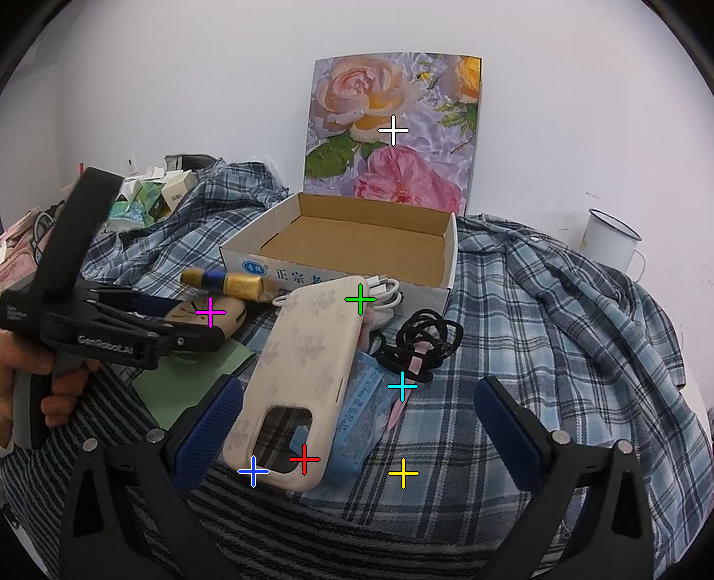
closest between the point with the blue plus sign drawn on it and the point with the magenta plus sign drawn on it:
point with the blue plus sign drawn on it
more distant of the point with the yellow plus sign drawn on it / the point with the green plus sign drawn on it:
point with the green plus sign drawn on it
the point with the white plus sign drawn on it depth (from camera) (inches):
14.6
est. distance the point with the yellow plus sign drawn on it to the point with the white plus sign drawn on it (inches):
17.2
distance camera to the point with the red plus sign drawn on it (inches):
4.1
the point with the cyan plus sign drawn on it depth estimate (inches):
6.4
